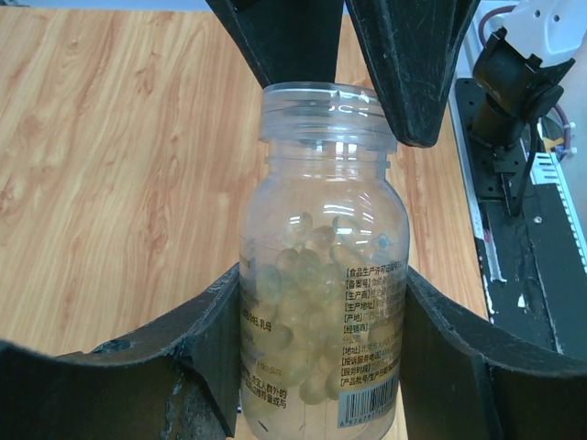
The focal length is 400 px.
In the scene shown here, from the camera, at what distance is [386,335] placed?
4.11 inches

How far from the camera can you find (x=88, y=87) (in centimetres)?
58.2

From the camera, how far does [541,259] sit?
1.385ft

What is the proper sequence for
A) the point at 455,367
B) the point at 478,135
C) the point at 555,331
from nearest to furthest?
1. the point at 455,367
2. the point at 555,331
3. the point at 478,135

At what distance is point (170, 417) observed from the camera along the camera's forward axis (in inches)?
2.58

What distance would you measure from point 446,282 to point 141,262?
1.097 ft

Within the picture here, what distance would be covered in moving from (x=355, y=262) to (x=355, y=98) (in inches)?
1.57

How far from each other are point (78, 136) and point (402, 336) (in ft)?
1.786

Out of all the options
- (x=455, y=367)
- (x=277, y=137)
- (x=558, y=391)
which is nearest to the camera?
(x=558, y=391)

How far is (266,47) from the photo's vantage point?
12.2 cm

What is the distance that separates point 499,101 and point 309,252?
409mm

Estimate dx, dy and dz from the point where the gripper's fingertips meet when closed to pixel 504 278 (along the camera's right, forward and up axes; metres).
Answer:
(0.222, 0.269, -0.045)

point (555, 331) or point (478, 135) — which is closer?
point (555, 331)

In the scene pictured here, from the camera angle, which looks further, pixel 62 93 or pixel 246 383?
pixel 62 93

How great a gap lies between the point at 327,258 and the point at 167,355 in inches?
1.69

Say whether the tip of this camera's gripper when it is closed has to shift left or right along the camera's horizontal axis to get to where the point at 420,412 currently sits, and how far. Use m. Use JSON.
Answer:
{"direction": "right", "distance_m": 0.021}

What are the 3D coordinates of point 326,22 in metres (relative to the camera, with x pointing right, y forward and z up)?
(0.012, 0.135, 0.068)

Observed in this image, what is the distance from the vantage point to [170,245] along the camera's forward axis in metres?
0.458

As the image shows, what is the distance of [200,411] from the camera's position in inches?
3.18

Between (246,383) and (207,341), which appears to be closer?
(207,341)

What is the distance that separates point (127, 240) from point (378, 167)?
0.419 m

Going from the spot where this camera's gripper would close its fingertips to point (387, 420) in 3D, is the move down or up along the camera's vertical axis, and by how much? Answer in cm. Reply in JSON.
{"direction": "down", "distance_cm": 4.1}

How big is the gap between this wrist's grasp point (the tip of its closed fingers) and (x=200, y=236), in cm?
33.4

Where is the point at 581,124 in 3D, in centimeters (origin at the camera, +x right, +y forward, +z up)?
(39.7, 51.2, 13.3)

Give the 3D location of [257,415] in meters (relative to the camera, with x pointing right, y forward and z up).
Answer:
(-0.010, 0.112, -0.055)

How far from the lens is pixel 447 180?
0.482 metres

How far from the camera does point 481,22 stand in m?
0.587
